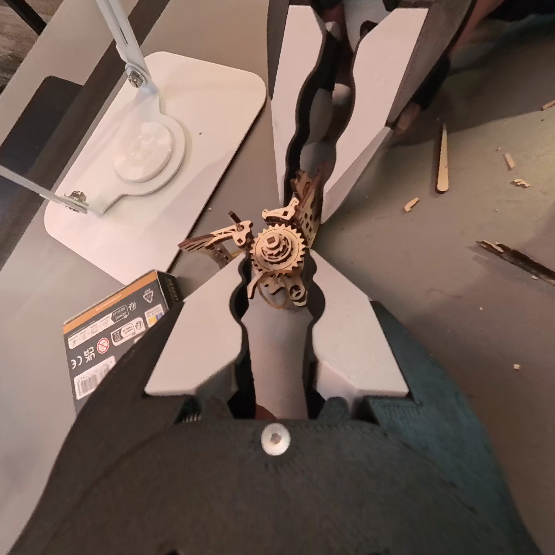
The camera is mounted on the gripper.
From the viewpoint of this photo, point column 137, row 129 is 226 millimetres away.
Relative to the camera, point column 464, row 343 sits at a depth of 144 millimetres.
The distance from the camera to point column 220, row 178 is 206 millimetres.
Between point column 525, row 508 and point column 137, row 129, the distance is 391 millimetres.
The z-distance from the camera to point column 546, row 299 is 139 millimetres.
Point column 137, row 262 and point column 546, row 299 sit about 294 millimetres from each other.
